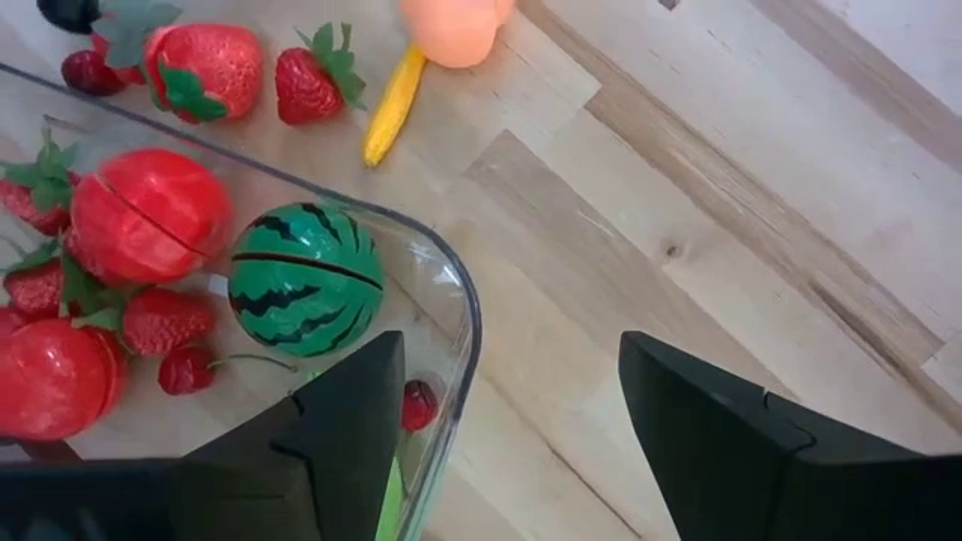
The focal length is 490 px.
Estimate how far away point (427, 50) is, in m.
0.21
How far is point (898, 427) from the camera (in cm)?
21.0
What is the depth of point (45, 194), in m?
0.22
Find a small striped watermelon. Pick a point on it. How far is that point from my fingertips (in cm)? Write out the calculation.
Where the fingertips would meet: at (527, 352), depth ≈ 10.9 cm
Small striped watermelon: at (305, 284), depth ≈ 17.8 cm
Forward = object depth - fingertip depth = 17.8 - 10.9 = 6.9 cm
Right of the fingertips ≈ -7.4 cm
Down from the fingertips ≈ -1.3 cm
Total distance = √(forward² + right² + down²) = √(6.9² + (-7.4)² + (-1.3)²) = 10.2 cm
